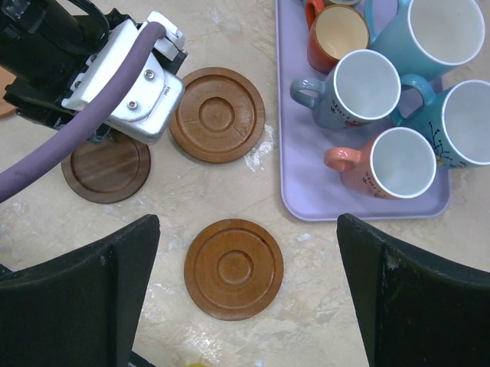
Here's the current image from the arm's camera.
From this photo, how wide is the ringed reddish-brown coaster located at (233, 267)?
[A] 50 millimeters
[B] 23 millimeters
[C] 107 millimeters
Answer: C
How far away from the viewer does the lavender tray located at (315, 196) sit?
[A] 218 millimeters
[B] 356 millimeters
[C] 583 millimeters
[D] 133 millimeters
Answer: B
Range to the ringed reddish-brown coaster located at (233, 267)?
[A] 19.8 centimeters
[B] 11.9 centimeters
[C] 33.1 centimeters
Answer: C
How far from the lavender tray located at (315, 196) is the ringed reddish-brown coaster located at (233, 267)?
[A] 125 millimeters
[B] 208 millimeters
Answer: A
